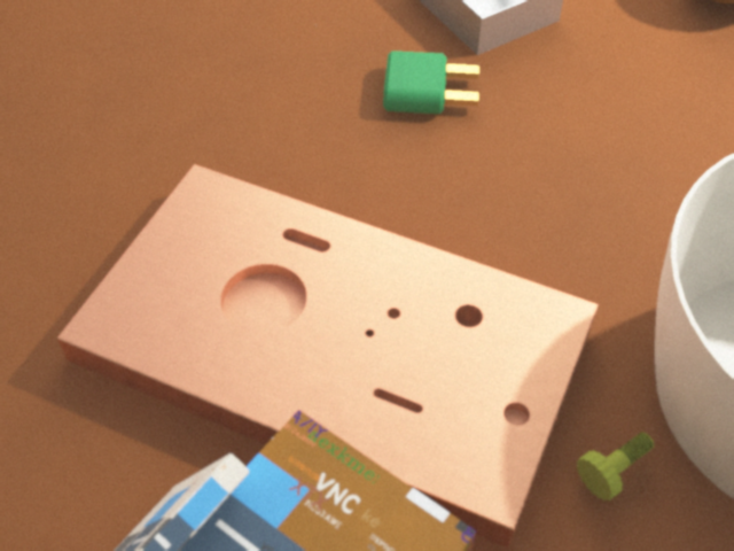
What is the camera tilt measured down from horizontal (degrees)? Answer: 52 deg.
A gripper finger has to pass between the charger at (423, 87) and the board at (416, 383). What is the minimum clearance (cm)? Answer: 8.8 cm.
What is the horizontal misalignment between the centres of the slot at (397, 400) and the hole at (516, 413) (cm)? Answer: 4.8 cm.
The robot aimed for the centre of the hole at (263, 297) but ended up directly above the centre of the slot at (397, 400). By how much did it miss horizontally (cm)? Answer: 7.8 cm.
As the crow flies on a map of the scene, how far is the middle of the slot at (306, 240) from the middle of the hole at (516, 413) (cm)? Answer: 12.6 cm.
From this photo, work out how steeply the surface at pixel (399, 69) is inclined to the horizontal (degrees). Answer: 0 deg.
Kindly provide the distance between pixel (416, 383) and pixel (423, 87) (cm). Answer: 18.5 cm.
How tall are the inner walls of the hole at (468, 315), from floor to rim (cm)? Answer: 1.2 cm.
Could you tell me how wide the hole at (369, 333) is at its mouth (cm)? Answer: 0.4 cm.
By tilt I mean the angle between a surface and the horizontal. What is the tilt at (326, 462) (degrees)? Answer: 0 deg.
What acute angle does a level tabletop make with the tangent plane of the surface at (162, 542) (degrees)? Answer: 28 deg.
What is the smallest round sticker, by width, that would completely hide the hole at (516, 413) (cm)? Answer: 1.1 cm.
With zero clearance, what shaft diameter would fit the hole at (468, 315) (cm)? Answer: 1.2 cm.
